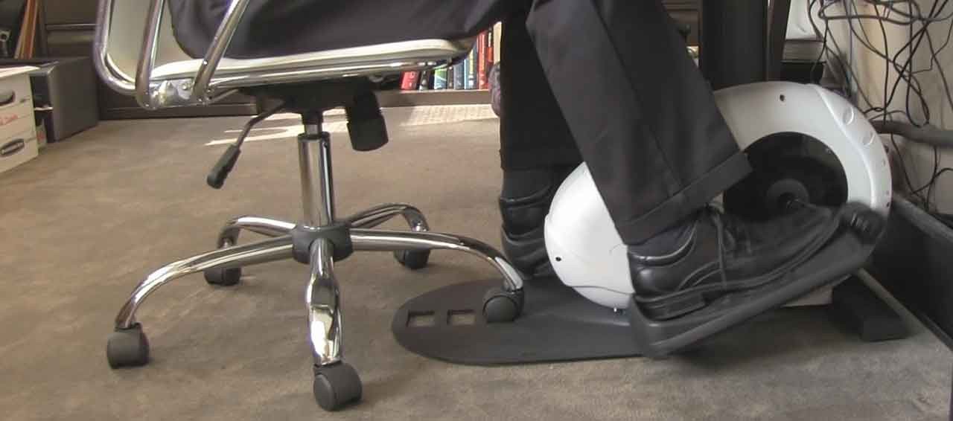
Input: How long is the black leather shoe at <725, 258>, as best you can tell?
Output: 0.3 metres.
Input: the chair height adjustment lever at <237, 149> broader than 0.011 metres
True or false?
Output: True.
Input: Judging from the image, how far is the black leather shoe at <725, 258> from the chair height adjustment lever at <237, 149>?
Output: 0.8 metres.
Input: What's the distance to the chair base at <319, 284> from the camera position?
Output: 2.0 metres.
